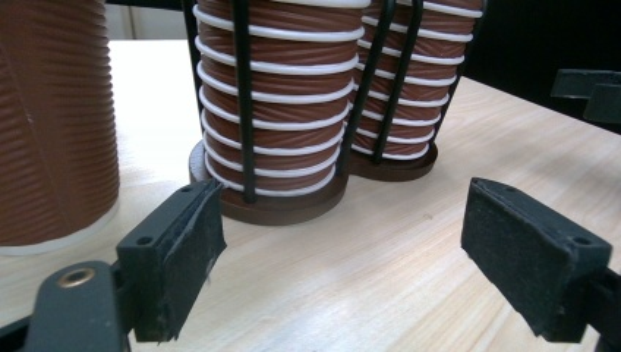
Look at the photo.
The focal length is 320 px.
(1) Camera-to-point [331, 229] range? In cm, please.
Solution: 18.7 cm
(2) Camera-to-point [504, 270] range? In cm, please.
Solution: 7.8 cm
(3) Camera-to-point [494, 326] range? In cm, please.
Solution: 14.9 cm
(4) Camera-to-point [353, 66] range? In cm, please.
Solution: 16.3 cm
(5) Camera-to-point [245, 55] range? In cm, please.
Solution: 13.2 cm
